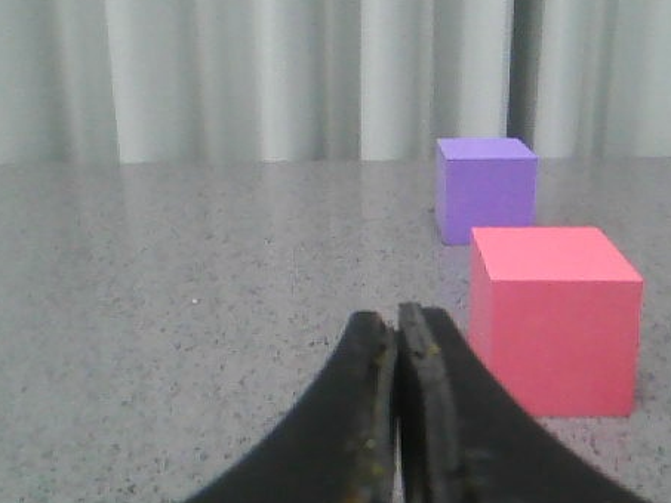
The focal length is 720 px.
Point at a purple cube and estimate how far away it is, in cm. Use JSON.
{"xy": [485, 173], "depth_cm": 47.9}
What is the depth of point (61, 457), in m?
0.276
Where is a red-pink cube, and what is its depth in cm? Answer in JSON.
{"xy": [557, 293], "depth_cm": 28.6}
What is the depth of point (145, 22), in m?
0.675
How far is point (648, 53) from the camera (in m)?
0.726
